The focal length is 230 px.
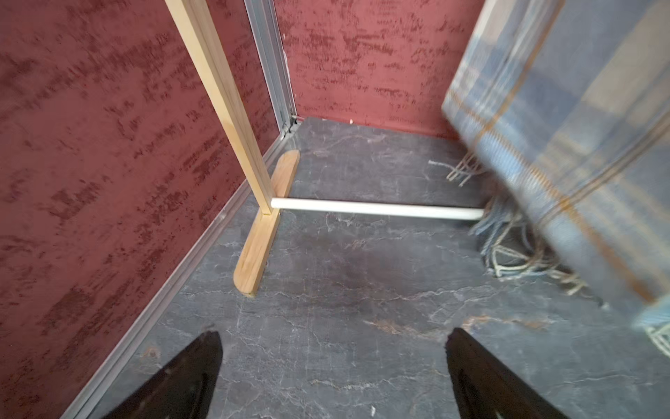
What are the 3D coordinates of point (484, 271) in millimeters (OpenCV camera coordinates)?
(169, 66, 260)

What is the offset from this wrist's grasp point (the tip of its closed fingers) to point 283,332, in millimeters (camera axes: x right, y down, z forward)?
(-50, 68, 145)

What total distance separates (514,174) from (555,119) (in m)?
0.047

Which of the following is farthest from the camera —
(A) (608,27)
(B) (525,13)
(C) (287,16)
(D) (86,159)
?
(C) (287,16)

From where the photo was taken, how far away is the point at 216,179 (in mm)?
382

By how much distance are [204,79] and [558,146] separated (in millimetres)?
276

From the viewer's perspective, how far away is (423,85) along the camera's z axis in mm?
378

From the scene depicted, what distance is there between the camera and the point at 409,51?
13.83 inches

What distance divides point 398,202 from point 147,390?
0.302 metres

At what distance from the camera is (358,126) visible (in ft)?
1.428

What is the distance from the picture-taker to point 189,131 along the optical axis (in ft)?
1.042

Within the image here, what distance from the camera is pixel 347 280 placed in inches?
10.50

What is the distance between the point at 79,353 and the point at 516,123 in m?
0.493

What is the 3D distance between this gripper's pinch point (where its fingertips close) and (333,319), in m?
0.159

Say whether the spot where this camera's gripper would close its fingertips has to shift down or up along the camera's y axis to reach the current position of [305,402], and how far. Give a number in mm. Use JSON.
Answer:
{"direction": "down", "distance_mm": 109}

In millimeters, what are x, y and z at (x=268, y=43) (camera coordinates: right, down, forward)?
(-106, -257, 393)

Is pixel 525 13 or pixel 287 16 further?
pixel 287 16

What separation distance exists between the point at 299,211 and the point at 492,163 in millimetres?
229

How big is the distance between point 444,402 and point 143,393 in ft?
0.737

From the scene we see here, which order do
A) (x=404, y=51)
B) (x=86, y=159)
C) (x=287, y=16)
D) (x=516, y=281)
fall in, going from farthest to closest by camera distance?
(x=287, y=16) > (x=404, y=51) > (x=516, y=281) > (x=86, y=159)

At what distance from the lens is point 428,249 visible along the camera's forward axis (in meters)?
0.281

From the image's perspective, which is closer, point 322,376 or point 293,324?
point 322,376

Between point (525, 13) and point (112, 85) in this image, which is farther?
point (112, 85)

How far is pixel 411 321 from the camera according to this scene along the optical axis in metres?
0.237

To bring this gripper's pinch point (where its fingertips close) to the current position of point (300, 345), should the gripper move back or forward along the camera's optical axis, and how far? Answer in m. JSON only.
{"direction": "forward", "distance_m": 0.137}

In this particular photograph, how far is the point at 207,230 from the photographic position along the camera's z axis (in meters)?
0.382

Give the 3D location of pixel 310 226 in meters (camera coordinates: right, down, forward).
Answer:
(-0.029, 0.023, 0.313)
